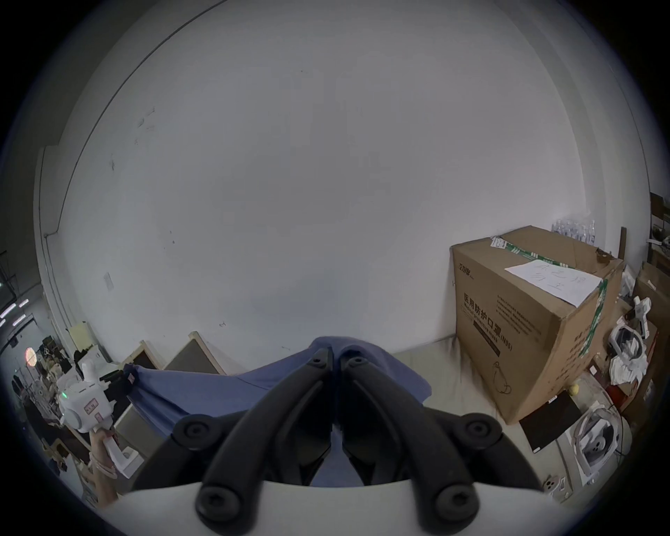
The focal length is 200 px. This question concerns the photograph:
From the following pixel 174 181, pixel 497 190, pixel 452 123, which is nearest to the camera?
pixel 452 123

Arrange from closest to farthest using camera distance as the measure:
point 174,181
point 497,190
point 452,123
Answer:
point 452,123
point 497,190
point 174,181

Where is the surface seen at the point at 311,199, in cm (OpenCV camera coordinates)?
(-9.5, -27.8, 76.6)

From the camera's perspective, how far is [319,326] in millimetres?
954

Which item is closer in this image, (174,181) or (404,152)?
(404,152)

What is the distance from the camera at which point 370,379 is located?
74 mm

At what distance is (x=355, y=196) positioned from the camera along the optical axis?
752 mm

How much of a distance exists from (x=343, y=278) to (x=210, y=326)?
33.52 inches

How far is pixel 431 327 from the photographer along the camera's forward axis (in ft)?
3.041

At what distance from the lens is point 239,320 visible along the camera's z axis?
97.6 cm

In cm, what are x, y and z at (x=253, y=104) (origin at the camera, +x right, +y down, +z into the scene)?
(-36.1, -72.3, 62.8)

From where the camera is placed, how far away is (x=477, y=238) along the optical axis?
2.502 ft

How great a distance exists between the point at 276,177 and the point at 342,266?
1.540 feet

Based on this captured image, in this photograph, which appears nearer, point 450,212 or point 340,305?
point 450,212

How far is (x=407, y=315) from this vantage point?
908mm

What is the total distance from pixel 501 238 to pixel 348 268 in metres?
0.743

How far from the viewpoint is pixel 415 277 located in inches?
33.28

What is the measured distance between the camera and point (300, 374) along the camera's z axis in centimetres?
7.8

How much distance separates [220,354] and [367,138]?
1.452m

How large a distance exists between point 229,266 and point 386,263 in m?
0.735

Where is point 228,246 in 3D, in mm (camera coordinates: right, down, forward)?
(-505, -105, 847)

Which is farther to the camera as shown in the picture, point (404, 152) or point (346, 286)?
point (346, 286)
